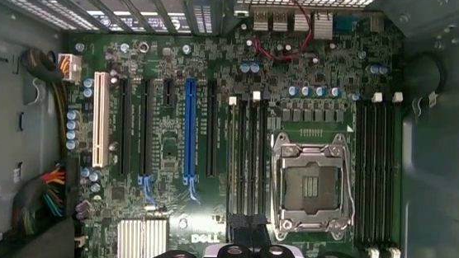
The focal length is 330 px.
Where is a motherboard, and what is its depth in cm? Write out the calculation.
Position in the image: (195, 132)
Opposite edges: (70, 154), (400, 141)
Size in the image = √((400 - 70)² + (154 - 141)²) = 330 px
Actual size ≈ 31.9 cm
Distance = focal length · actual size / size in the image = 330 · 31.9 / 330 = 31.9 cm
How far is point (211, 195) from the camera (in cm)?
31.1
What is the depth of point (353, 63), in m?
0.320
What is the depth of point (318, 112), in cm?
31.1
